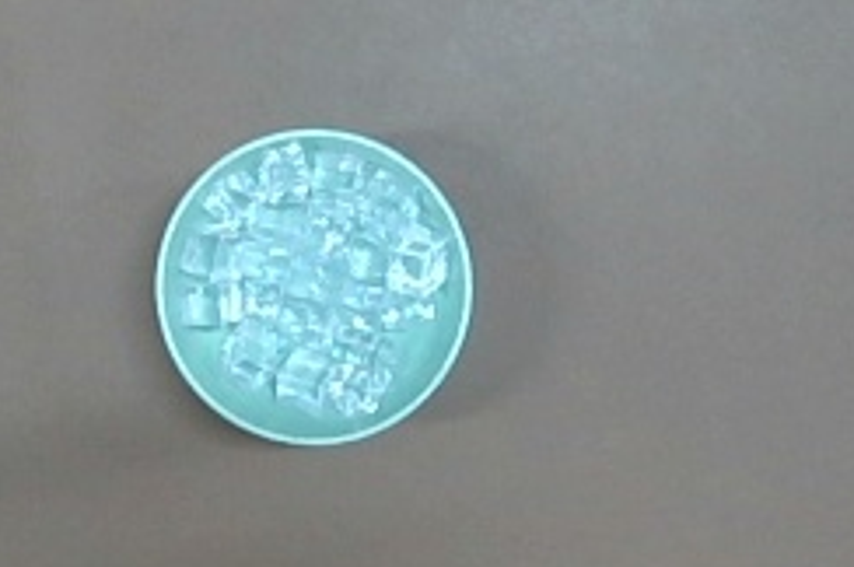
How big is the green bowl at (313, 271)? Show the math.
Real size: about 13.6 cm
Edge pixels: (155, 287), (470, 287)
Size in the image = 470 - 155 = 315 px
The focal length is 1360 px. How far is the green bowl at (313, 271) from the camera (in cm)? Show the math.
Depth = focal length * real size / size in the image = 1360 * 13.6 / 315 = 58.7 cm
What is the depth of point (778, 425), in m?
0.635
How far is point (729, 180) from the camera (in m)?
0.618
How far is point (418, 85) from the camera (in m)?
0.614
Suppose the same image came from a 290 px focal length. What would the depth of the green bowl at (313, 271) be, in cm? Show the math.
Depth = focal length * real size / size in the image = 290 * 13.6 / 315 = 12.5 cm
